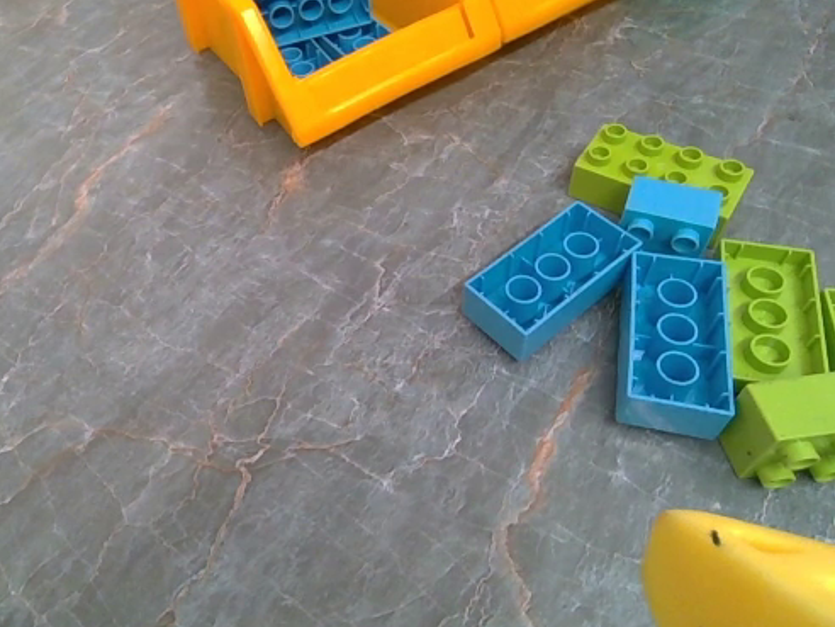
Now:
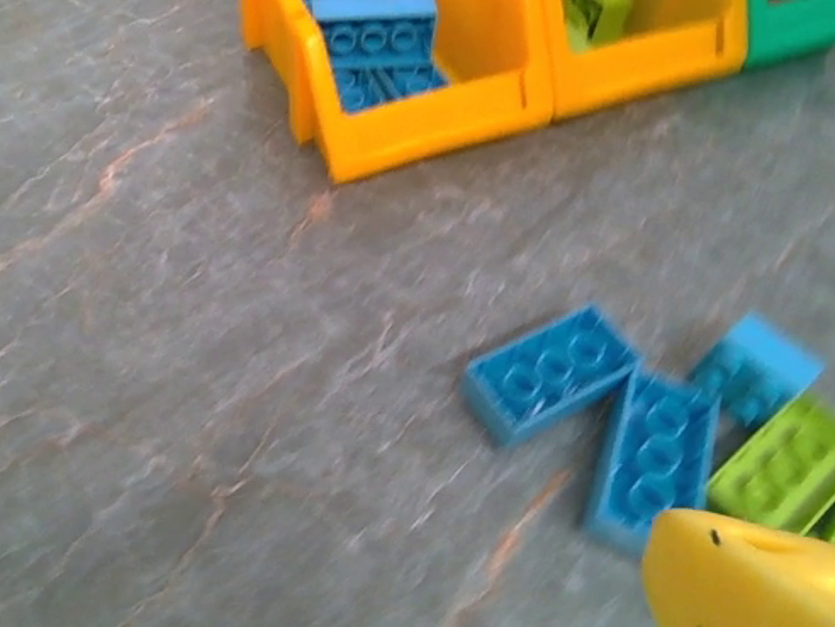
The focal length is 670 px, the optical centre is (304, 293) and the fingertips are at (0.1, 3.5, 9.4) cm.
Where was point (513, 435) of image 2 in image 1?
[525, 342]
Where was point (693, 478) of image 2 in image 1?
[715, 344]
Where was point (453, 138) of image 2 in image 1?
[409, 80]
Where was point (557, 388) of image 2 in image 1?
[560, 290]
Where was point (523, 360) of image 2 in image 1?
[522, 270]
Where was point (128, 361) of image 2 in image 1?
[129, 359]
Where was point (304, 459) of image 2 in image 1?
[322, 414]
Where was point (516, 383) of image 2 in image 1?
[518, 293]
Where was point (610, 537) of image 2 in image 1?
[647, 422]
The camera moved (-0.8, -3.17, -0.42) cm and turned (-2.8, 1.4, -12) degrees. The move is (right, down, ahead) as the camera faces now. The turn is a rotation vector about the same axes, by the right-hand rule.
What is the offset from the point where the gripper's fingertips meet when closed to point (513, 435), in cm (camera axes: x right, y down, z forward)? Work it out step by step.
Match in image 1: (525, 342)
Lens distortion: small
Corrected for the turn = (525, 342) rotated by (2.8, -1.4, 12) degrees = (495, 352)
Shift in y = 352 - 435 = -83 px
Pixels from centre = 352 - 293 = 59 px
Depth = (focal length · move down - pixels from centre · move ahead) / shift = (670 · (-3.17) - 59 · (-0.42)) / (-83) = (-2123.9 - (-24.78)) / (-83) = -2099.12 / (-83) = 25.3 cm
Right of the camera = (x - centre x) · depth / focal length = (513 - 304) · 25.3 / 670 = 7.9 cm
Down from the camera = (y - centre y) · depth / focal length = (435 - 293) · 25.3 / 670 = 5.4 cm
From the fingertips = (right, down, depth) - fingertips = (7.9, 5.4, 25.3) - (0.1, 3.5, 9.4) = (7.8, 1.9, 15.9) cm
Would the fingertips close on that exact spot? no
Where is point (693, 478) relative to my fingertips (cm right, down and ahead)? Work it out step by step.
Match in image 1: (715, 344)
Lens distortion: small
Corrected for the turn = (715, 344) rotated by (2.8, -1.4, 12) degrees = (675, 392)
Shift in y = 392 - 478 = -86 px
Pixels from centre = 392 - 293 = 99 px
Depth = (focal length · move down - pixels from centre · move ahead) / shift = (670 · (-3.17) - 99 · (-0.42)) / (-86) = (-2123.9 - (-41.58)) / (-86) = -2082.32 / (-86) = 24.2 cm
Right of the camera ≈ 14.2 cm
Down from the camera ≈ 6.7 cm
From the fingertips = (right, down, depth) - fingertips = (14.2, 6.7, 24.2) - (0.1, 3.5, 9.4) = (14.1, 3.2, 14.8) cm
Would the fingertips close on that exact spot? no
